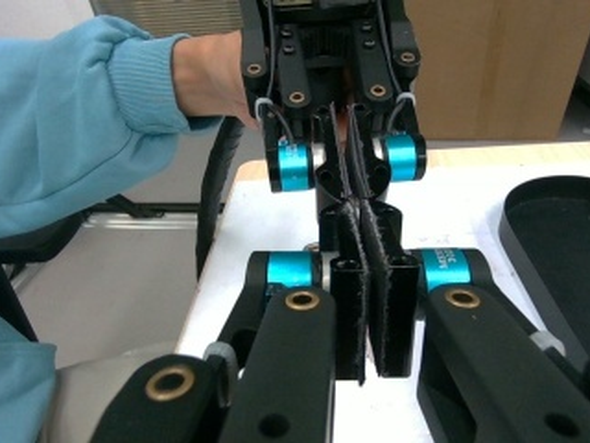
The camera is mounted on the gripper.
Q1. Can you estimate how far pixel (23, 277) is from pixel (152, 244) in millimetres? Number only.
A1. 479

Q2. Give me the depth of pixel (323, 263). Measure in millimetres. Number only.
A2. 94

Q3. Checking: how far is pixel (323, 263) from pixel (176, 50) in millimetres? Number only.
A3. 232

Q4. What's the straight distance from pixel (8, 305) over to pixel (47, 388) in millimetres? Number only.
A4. 154

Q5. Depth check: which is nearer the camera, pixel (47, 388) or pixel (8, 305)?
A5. pixel (47, 388)

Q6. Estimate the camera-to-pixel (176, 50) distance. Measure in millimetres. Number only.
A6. 270

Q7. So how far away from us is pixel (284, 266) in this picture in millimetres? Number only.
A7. 94

